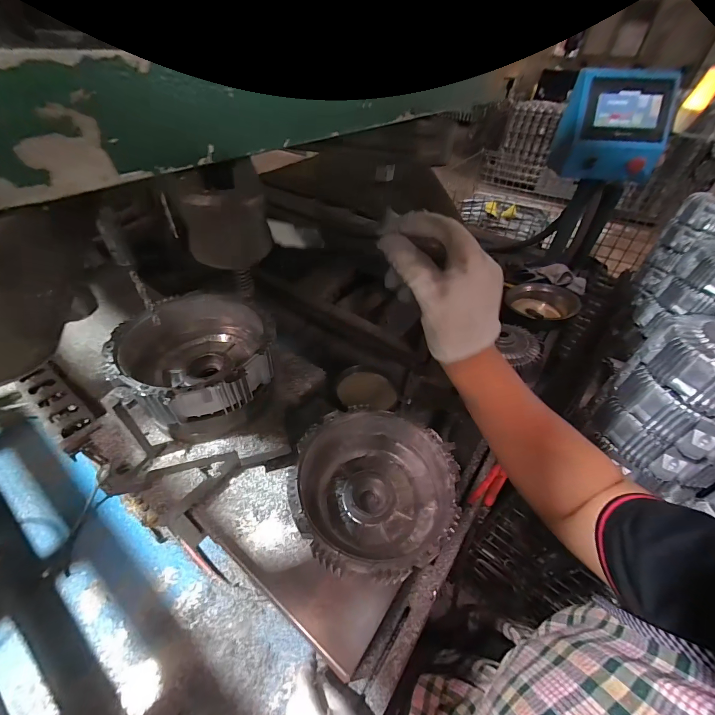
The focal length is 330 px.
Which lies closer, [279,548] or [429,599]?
[279,548]

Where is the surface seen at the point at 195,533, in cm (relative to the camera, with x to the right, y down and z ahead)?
(-22.6, 24.7, 45.7)

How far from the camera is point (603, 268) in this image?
1373 millimetres

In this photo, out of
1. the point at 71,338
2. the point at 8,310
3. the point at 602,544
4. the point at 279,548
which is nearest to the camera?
the point at 8,310

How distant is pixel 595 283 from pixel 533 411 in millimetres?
1448

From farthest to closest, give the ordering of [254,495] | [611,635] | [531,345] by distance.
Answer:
[531,345] → [254,495] → [611,635]

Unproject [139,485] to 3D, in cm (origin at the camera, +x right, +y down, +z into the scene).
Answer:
(-26.6, 15.6, 39.9)

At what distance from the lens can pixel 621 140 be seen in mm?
826

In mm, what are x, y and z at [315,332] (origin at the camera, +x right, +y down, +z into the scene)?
(-122, -72, 947)

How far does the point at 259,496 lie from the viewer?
1.454 ft

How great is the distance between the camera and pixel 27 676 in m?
0.423

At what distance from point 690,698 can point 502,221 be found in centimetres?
180.3

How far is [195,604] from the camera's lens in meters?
0.483

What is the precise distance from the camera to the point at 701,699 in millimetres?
152

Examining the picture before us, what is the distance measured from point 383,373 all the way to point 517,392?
542 millimetres

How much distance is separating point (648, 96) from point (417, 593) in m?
1.165

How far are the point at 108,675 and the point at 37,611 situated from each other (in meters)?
0.149

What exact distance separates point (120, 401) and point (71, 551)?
37.4 centimetres

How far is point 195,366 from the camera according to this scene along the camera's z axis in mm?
461

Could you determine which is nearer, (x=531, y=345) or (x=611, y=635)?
(x=611, y=635)

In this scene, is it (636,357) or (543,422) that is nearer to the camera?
(543,422)

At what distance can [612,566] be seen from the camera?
252 millimetres

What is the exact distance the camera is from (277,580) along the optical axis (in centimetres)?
37.7
